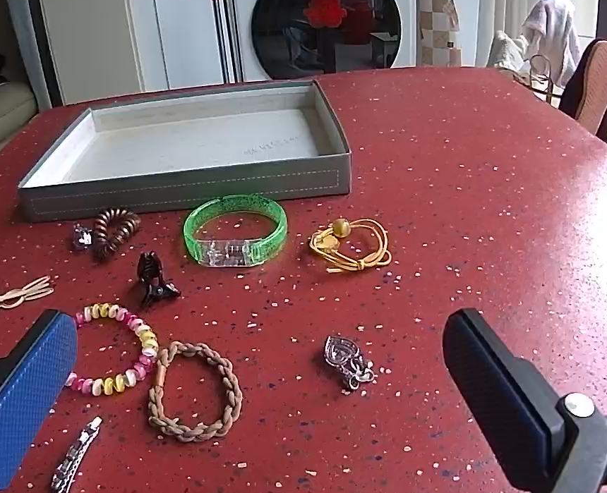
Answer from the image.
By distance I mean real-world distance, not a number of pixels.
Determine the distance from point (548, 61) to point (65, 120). 100.1 centimetres
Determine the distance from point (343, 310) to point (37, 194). 27.0 centimetres
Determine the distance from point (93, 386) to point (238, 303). 10.1 centimetres
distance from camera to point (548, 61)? 82.8 centimetres
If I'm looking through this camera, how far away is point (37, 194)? 32.0 centimetres
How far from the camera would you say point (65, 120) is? 55.6 centimetres
